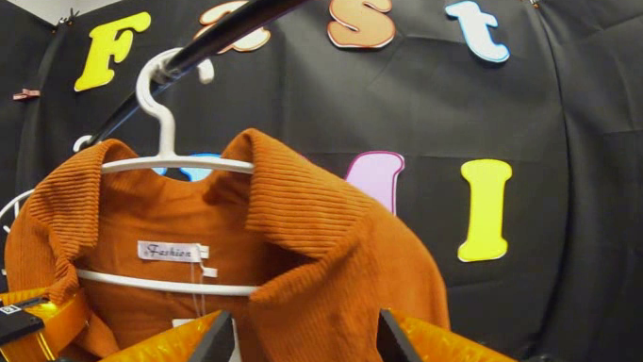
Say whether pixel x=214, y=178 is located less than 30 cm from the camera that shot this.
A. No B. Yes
B
